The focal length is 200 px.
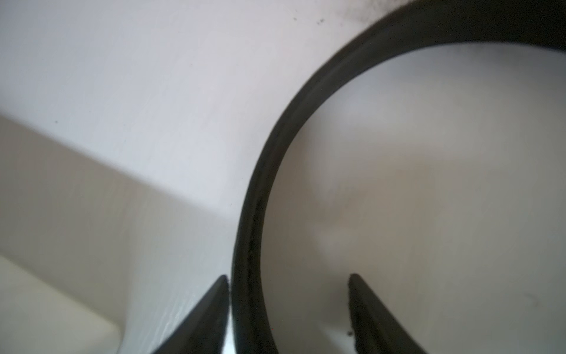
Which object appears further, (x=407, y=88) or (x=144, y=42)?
(x=144, y=42)

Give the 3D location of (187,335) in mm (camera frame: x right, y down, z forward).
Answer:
(-30, 46, 61)

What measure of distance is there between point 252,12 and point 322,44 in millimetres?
53

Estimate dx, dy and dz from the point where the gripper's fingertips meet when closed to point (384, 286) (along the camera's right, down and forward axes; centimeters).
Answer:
(5.0, 0.2, 0.5)

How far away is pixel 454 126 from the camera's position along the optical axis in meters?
0.100

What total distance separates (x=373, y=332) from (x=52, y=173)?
0.201 meters

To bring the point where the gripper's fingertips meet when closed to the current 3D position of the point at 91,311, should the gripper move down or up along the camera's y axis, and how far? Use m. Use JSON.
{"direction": "down", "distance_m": 0.023}

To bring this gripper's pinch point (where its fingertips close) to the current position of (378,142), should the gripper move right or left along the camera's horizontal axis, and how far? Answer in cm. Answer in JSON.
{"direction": "right", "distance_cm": 4.9}

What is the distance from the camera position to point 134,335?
0.116 m

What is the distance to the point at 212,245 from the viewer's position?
0.367 feet

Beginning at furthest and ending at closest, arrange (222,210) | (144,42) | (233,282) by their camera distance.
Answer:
1. (144,42)
2. (222,210)
3. (233,282)

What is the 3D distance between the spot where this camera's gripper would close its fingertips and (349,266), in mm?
35

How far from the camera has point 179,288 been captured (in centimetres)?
11.2

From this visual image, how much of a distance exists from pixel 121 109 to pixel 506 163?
22.0 centimetres

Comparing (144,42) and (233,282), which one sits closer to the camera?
(233,282)

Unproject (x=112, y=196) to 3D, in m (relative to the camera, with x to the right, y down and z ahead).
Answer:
(-0.106, 0.012, 0.122)

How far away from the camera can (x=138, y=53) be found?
0.134m

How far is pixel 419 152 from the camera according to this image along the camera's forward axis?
10.1cm

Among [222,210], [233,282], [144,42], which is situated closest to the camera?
[233,282]

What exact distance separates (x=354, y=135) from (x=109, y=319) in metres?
0.170

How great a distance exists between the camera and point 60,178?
0.422 feet

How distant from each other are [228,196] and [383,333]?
0.088m

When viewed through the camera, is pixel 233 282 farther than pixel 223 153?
No

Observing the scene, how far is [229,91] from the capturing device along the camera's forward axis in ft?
0.399

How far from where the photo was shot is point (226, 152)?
0.383ft

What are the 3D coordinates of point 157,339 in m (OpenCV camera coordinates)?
(-0.072, 0.087, 0.112)
